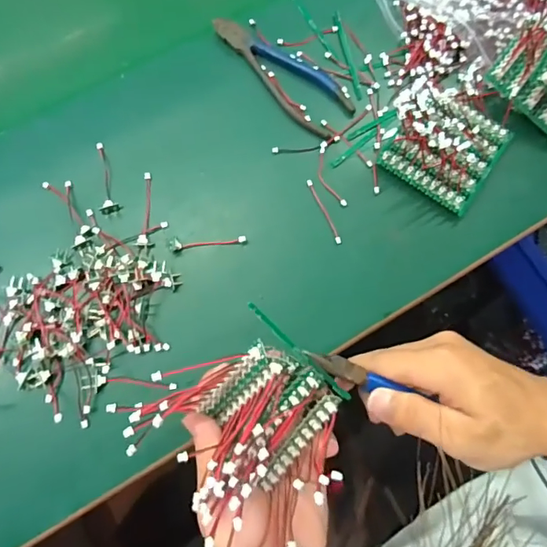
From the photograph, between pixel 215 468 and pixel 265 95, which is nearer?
pixel 215 468

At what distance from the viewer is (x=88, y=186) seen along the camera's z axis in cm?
39.3

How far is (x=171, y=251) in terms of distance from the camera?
38.1cm

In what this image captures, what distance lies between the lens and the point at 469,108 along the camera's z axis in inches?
14.46

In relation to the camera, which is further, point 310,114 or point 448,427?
point 310,114

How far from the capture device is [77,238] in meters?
0.375

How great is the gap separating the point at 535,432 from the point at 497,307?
496 millimetres

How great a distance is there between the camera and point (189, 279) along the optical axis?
0.378 meters

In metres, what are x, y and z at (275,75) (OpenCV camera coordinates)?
(0.002, -0.175, 0.398)

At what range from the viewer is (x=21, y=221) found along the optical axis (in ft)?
1.286

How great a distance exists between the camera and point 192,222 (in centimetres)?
38.5

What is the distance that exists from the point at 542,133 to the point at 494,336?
41.8cm

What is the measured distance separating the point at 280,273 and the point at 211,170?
4.14 inches

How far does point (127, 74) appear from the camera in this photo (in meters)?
0.416

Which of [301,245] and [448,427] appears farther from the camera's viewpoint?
[301,245]

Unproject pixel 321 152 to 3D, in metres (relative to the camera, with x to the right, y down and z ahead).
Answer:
(0.040, -0.102, 0.383)

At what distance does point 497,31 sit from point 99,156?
354 millimetres

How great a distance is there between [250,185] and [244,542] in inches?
9.70

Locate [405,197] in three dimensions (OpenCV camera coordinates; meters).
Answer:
(0.108, -0.063, 0.373)

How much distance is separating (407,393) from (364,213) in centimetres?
15.0

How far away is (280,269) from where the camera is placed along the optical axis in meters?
0.371
